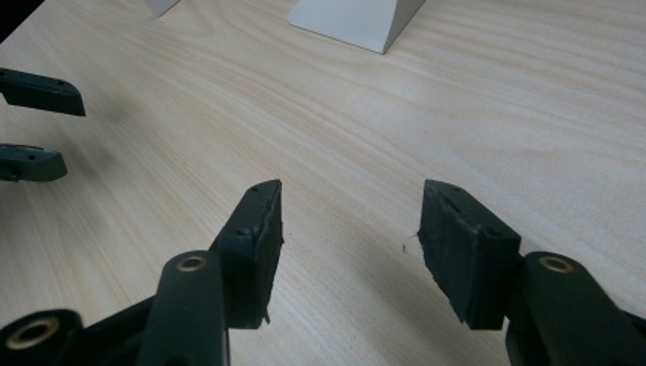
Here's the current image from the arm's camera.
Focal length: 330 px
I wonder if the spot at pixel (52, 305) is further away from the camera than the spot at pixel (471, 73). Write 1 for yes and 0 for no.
1

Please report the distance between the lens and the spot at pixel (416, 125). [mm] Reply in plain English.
It's 162 mm away.

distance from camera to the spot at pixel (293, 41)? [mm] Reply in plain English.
Looks like 215 mm.

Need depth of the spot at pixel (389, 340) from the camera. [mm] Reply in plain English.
Close to 130 mm.

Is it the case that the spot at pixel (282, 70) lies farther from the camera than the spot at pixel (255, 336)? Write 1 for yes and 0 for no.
1

